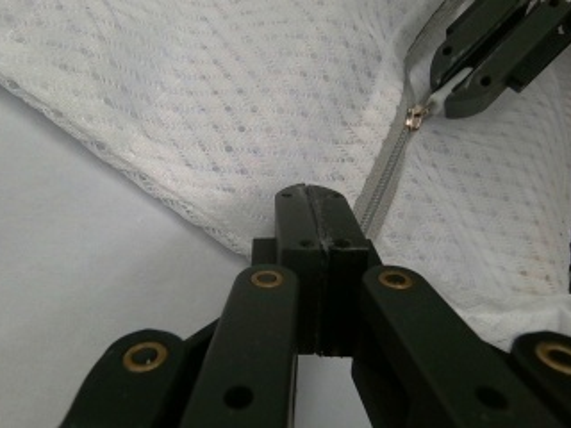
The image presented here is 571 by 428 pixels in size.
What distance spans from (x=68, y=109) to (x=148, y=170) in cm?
2.6

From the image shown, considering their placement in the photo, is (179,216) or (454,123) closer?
(179,216)

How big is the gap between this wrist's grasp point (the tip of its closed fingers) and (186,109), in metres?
0.051

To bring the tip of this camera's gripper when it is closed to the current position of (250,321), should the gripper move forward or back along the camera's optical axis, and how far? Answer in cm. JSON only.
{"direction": "back", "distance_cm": 5.3}

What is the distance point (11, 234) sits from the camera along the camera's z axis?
0.296ft

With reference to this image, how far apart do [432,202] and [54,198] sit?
0.121 metres

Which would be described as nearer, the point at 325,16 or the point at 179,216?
the point at 179,216

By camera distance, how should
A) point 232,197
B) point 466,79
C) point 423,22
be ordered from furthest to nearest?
point 423,22 > point 466,79 > point 232,197

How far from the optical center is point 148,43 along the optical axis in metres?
0.115

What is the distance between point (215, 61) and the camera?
0.406ft

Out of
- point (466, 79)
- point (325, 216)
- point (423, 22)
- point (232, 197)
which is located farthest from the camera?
point (423, 22)

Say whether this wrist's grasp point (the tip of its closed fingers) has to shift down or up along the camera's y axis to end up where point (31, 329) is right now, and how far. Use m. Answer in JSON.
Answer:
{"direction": "down", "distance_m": 0.020}

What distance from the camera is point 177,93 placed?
0.378 feet

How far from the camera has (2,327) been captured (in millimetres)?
84

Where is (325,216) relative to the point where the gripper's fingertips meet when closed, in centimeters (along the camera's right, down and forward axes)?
(0.4, -0.6, -2.5)

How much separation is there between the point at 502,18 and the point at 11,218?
16.3 cm

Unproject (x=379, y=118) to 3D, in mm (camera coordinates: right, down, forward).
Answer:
(34, -35, 144)

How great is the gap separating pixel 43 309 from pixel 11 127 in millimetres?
49

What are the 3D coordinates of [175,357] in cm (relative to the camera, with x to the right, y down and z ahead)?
(-1.6, 2.1, 5.6)

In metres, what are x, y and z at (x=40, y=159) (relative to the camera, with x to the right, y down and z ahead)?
(-0.065, -0.014, 0.098)

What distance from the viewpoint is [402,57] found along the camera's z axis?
0.520 feet

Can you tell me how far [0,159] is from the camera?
0.310 feet

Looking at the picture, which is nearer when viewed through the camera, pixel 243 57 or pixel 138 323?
pixel 138 323

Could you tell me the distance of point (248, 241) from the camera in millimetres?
110

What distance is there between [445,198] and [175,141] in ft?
0.320

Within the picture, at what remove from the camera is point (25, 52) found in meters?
0.099

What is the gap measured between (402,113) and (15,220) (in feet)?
0.432
